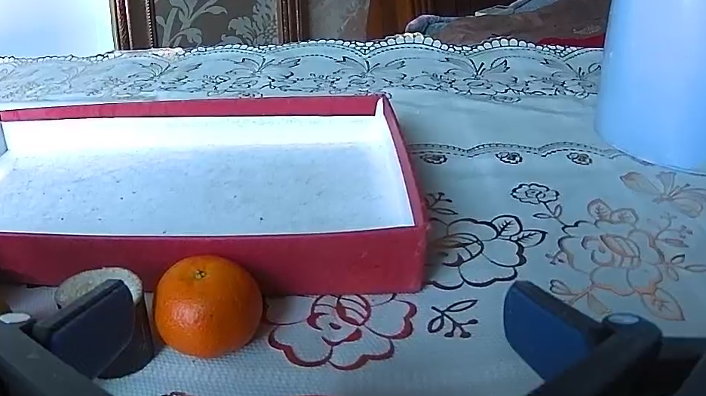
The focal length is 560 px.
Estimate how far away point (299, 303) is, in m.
0.239
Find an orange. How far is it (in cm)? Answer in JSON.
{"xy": [206, 306], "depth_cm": 19.9}
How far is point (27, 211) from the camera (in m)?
0.318
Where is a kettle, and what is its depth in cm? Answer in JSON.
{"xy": [696, 10], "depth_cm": 31.8}
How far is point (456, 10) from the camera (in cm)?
135.5
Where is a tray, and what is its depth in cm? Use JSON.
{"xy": [184, 179], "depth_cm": 35.4}
